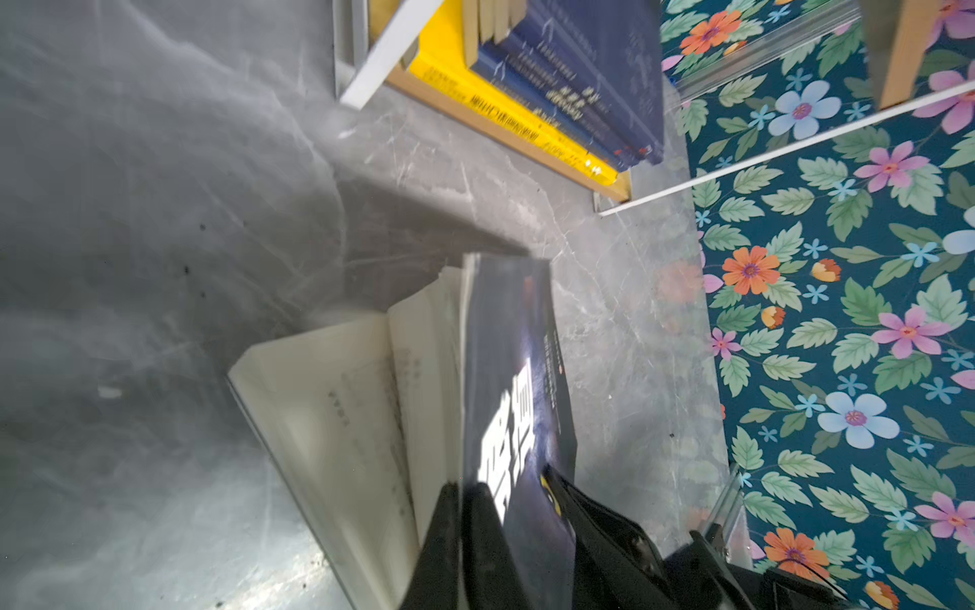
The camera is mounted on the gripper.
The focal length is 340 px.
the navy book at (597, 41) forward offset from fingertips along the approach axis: 18 cm
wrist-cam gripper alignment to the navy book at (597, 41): 7 cm right and 13 cm up
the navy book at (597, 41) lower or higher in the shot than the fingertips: higher
